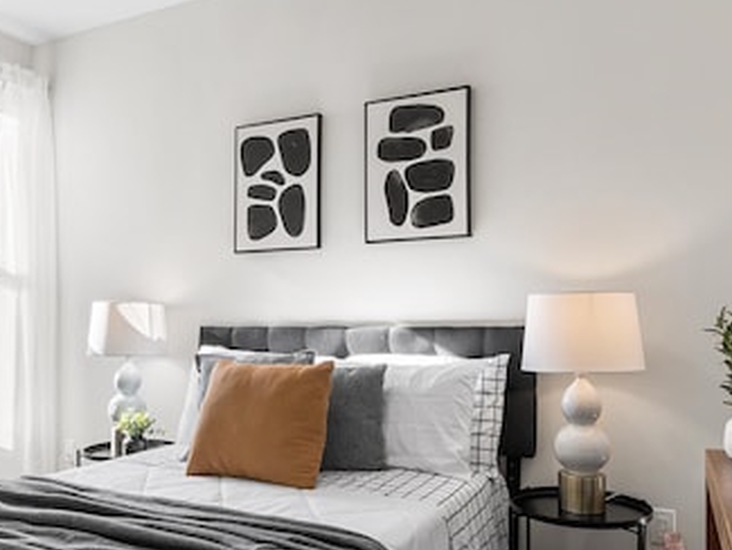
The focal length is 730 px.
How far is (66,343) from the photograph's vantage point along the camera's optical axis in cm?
410

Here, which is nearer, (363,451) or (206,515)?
(206,515)

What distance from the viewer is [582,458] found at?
2447mm

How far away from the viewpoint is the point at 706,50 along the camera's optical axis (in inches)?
108

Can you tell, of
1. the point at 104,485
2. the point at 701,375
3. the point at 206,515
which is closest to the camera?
the point at 206,515

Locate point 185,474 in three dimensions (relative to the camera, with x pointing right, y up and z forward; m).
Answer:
(-0.62, -0.68, 2.40)

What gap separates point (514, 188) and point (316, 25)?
4.09 feet

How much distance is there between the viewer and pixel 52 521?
1709 millimetres

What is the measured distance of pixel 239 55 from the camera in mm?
3668

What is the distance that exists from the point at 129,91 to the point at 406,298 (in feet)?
6.60

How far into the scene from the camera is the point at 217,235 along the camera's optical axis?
3.66 meters

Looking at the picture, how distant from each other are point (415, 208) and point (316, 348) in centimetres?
74

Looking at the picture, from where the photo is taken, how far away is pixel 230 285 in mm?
3593

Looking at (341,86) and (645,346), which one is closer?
(645,346)

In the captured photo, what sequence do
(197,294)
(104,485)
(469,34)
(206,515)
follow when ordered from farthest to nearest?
(197,294)
(469,34)
(104,485)
(206,515)

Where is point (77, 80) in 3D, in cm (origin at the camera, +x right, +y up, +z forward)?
(-165, 110, 418)

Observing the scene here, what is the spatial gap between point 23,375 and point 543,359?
113 inches

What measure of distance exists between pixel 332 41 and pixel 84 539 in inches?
98.9

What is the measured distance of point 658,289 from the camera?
273cm

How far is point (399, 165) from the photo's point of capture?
3199mm

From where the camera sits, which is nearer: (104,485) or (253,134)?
(104,485)

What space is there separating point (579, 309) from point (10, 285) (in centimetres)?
304

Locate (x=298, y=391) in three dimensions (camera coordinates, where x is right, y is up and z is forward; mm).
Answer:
(-231, -397, 2422)
